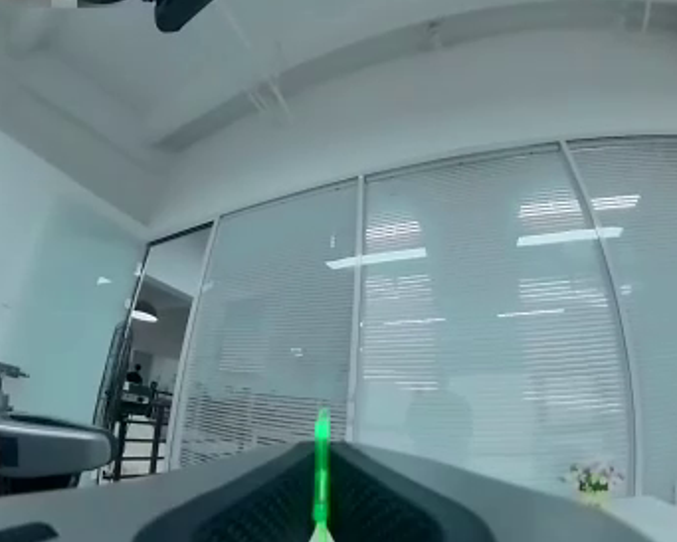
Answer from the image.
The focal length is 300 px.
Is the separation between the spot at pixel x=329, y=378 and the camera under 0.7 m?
no
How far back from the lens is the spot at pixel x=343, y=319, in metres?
The camera is 1.318 m from the spot at pixel x=343, y=319.
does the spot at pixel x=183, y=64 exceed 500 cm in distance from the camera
no
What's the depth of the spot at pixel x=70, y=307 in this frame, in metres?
1.624 m.
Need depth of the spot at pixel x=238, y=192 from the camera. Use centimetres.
It's 201.6 cm away.
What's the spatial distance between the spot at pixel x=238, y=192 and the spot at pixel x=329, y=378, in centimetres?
I get 145.2 cm.
